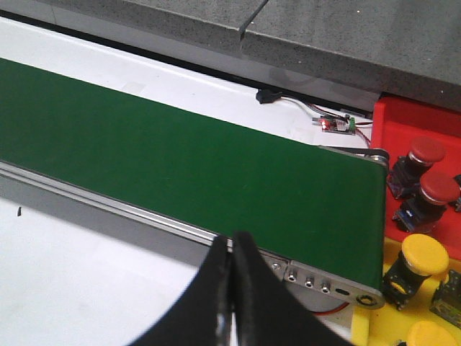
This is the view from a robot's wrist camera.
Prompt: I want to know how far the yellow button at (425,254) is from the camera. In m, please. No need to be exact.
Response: 0.30 m

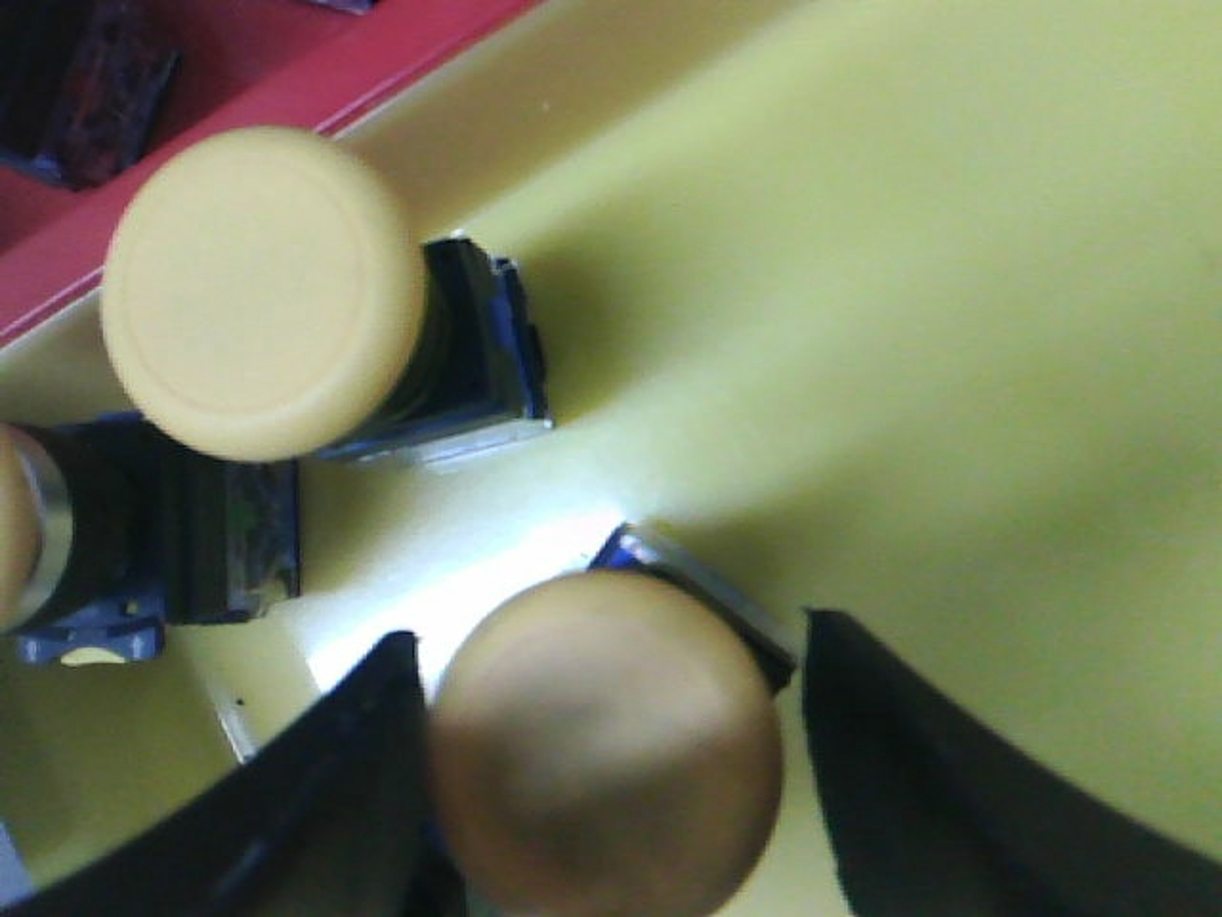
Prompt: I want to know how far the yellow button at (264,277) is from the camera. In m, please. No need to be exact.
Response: 0.11 m

